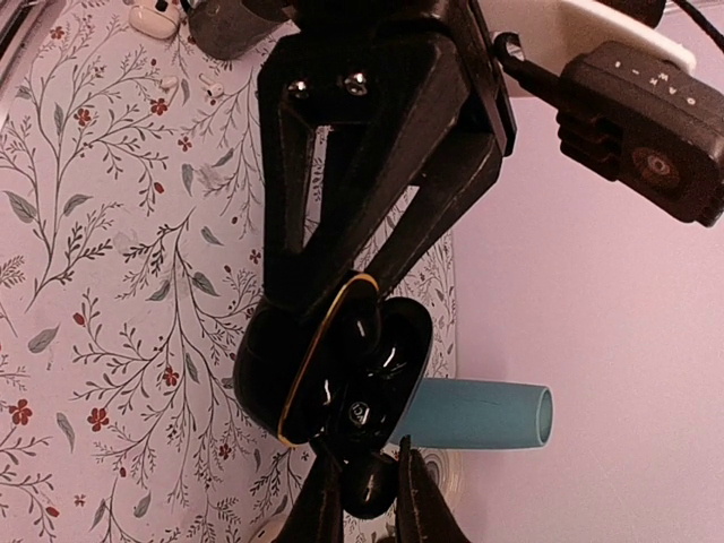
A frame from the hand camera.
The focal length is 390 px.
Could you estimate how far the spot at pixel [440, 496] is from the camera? About 7.0 centimeters.
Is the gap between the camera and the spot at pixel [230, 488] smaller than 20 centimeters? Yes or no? No.
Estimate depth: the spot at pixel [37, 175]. About 21.6 centimeters.
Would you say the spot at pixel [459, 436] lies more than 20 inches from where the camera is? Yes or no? No.
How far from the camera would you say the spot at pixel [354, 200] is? About 9.3 centimeters.
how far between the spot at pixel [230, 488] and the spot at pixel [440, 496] About 31.9 centimeters.
